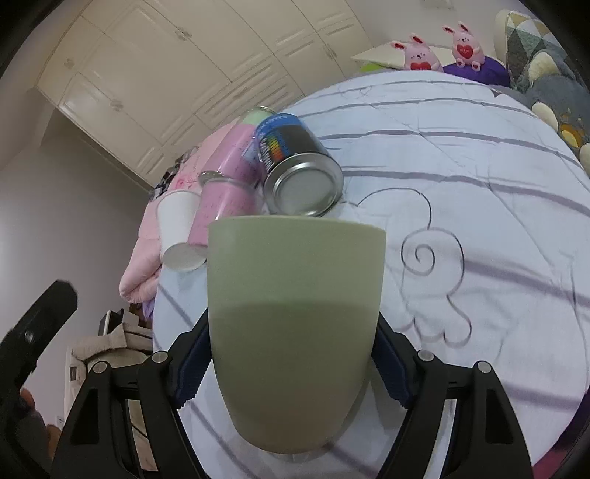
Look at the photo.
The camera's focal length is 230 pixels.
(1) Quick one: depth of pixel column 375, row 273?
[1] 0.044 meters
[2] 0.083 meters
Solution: [2] 0.083 meters
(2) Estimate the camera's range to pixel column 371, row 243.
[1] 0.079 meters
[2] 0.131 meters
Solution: [1] 0.079 meters
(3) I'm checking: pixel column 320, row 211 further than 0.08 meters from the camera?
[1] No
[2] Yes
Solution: [2] Yes
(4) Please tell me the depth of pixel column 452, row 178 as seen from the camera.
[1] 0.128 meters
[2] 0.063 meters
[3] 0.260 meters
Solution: [1] 0.128 meters
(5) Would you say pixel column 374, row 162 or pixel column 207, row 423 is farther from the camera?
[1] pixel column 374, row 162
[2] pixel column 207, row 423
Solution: [1] pixel column 374, row 162
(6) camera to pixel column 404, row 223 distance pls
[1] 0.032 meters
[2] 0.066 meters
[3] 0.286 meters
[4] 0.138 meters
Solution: [4] 0.138 meters
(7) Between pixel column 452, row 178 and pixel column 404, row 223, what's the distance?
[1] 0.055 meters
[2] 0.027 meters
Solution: [1] 0.055 meters
